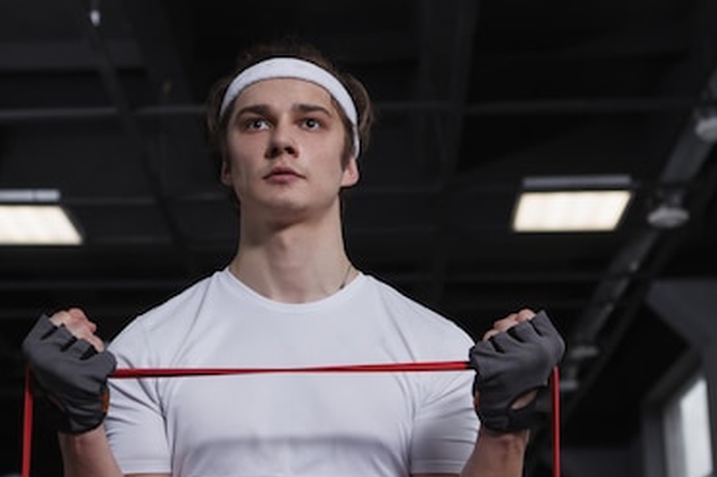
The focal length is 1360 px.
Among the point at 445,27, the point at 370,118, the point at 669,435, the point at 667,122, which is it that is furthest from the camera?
the point at 669,435

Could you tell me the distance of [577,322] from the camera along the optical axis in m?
8.61

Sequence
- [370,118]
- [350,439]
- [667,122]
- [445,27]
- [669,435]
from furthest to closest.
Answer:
[669,435] > [667,122] > [445,27] > [370,118] > [350,439]

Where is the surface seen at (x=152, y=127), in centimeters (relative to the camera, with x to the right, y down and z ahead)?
(-93, -50, 610)

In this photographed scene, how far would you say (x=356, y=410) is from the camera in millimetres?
1237

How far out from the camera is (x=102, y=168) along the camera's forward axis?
21.4ft

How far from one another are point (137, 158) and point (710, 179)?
257 centimetres

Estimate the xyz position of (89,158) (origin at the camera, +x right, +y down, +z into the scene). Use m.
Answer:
(-1.30, -0.39, 6.54)

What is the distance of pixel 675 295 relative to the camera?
24.9 ft

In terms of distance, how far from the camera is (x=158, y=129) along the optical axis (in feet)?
20.1

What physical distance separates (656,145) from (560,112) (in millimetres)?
600

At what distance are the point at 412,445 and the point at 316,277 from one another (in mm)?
202

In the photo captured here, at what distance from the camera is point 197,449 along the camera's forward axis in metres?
1.24

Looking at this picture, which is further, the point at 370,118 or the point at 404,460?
the point at 370,118

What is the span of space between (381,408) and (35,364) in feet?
1.05

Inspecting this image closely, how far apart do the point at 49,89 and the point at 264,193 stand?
4.86m

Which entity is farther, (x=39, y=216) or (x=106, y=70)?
(x=39, y=216)

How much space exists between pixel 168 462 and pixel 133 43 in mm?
4571

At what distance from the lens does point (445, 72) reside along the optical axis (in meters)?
5.34

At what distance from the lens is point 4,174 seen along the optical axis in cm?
657

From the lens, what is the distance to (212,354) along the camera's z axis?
4.25 feet

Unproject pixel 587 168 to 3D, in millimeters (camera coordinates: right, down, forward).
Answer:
(1063, -325, 6403)
